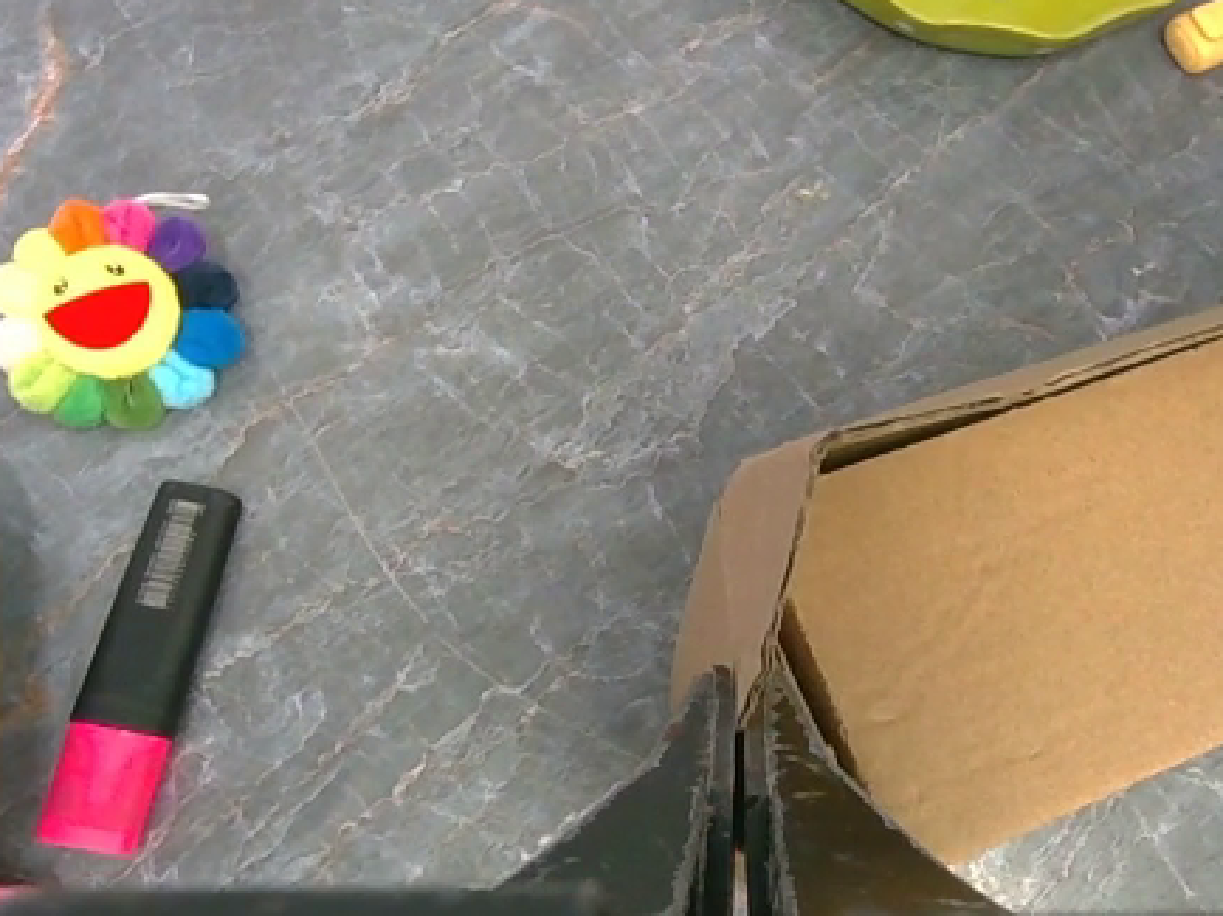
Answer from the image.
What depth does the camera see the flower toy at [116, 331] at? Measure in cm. 32.5
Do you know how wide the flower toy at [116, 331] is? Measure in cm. 6.4
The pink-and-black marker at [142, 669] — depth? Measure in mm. 305
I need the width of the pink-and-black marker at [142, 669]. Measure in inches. 1.0
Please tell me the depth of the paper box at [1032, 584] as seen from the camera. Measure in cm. 17.5
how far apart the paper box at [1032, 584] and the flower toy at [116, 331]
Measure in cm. 28.7
